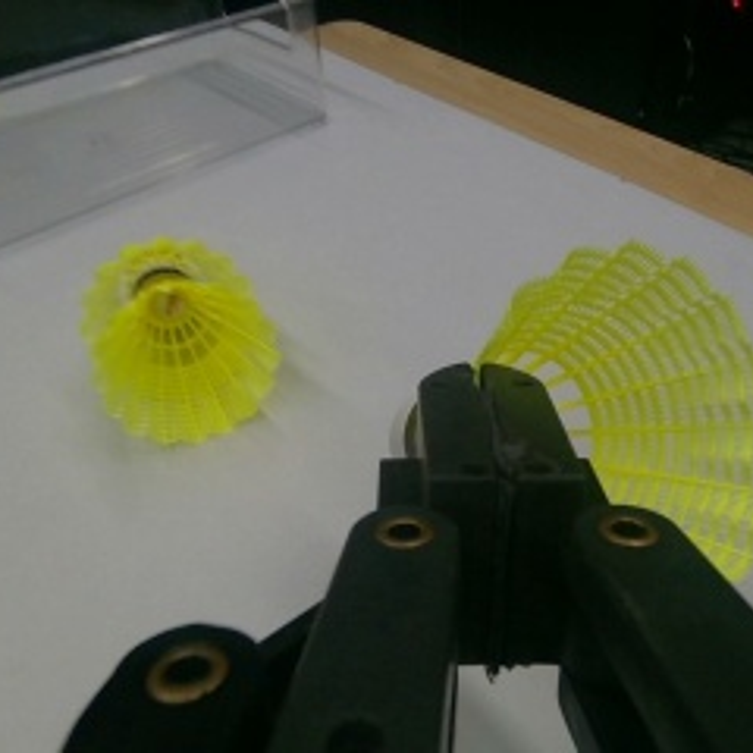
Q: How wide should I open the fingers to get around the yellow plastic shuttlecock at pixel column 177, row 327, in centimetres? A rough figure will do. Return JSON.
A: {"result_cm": 6}
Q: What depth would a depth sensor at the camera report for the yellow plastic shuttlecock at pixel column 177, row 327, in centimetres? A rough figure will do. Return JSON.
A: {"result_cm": 27}
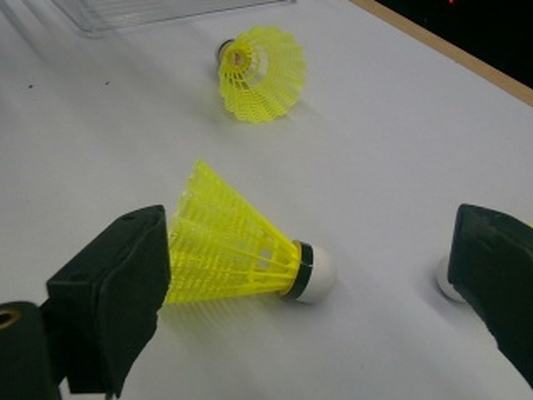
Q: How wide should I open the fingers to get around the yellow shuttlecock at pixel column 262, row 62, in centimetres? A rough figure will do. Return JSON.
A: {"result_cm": 6}
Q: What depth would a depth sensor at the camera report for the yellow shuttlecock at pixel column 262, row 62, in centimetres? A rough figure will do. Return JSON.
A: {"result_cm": 27}
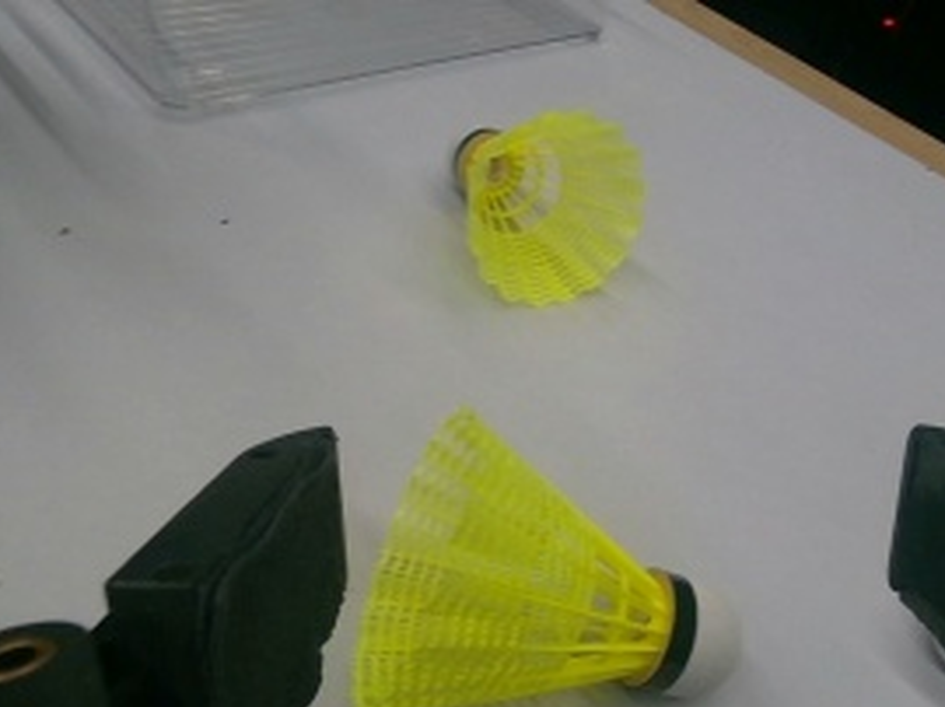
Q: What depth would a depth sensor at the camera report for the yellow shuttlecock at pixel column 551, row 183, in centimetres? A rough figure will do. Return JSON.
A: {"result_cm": 27}
